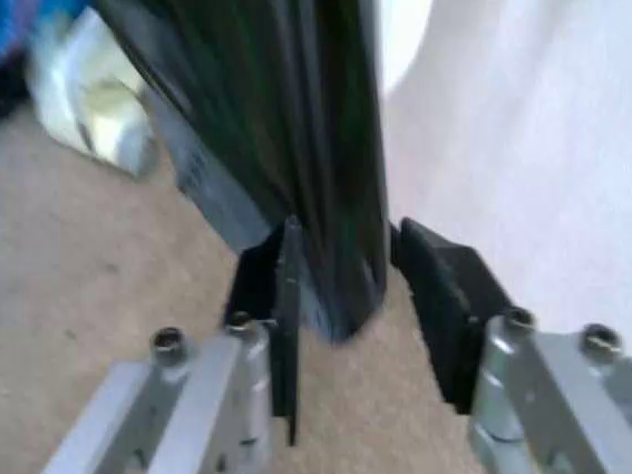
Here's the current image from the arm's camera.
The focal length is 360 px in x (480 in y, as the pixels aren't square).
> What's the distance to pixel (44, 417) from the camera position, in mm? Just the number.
383
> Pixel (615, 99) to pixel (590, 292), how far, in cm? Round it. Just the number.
18
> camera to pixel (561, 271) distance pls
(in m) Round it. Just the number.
0.45
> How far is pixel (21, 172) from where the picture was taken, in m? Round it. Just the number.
0.52
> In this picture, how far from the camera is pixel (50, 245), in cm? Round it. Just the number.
48
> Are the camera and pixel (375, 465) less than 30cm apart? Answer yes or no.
no
